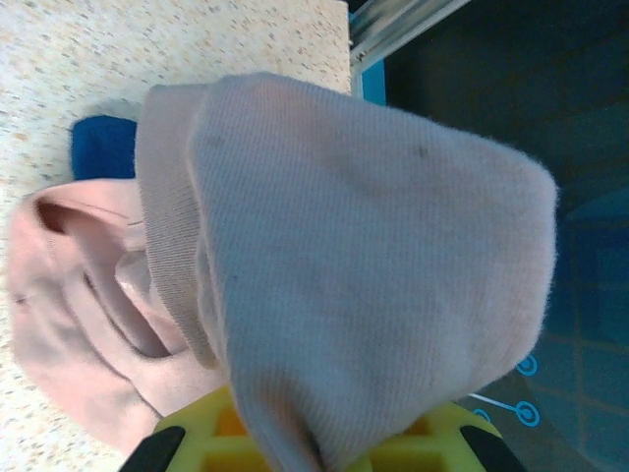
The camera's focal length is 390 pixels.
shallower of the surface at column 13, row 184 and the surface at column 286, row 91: surface at column 286, row 91
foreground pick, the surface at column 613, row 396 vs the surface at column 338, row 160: surface at column 338, row 160
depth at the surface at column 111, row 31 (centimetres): 26.4
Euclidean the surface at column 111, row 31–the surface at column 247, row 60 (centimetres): 9.9
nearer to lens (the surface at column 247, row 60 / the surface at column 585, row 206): surface at column 585, row 206
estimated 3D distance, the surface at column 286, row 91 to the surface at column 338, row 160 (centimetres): 1.6
